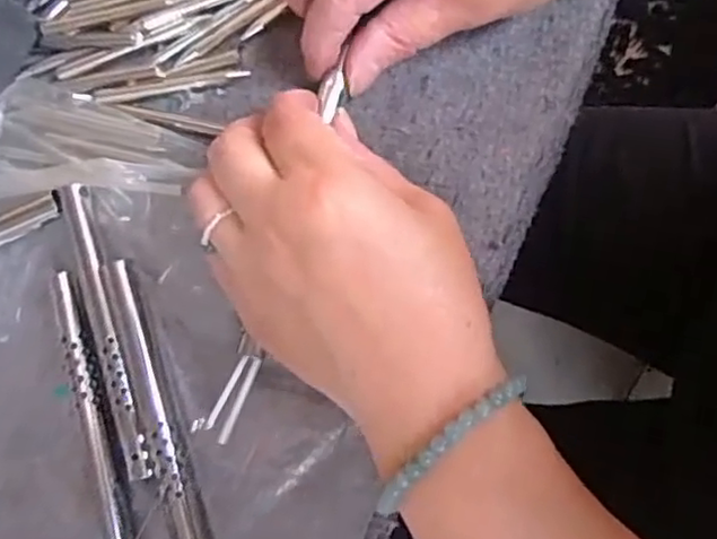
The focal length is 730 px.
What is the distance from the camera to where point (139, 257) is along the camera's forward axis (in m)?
0.276

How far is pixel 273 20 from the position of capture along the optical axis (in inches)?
11.33

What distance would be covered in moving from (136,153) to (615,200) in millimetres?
360

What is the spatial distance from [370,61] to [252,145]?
0.061 m

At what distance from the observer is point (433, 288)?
0.219m

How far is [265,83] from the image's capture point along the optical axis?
28.9 cm

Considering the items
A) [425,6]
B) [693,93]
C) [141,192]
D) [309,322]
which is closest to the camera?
[309,322]

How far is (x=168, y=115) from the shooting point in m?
0.287

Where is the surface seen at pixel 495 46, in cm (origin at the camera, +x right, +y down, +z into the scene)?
(5.3, -8.7, 27.8)

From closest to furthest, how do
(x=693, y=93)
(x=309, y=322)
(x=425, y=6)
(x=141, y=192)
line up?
1. (x=309, y=322)
2. (x=425, y=6)
3. (x=141, y=192)
4. (x=693, y=93)

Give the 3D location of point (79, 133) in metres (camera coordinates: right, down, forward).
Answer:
(-0.109, -0.053, 0.288)

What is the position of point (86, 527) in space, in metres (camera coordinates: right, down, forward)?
(-0.096, 0.091, 0.266)

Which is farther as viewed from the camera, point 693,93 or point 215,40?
point 693,93

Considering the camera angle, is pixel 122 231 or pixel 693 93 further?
pixel 693 93

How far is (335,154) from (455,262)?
5.0cm

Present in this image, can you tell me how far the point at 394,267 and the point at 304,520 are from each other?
104 millimetres

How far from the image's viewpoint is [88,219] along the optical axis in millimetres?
275

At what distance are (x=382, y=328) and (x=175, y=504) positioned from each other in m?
0.102

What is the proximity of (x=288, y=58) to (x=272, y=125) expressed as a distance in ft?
0.224

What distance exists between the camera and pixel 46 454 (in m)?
0.275

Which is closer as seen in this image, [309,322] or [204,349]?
[309,322]

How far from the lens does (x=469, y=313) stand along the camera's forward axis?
0.724 feet

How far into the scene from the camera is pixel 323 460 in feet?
0.867
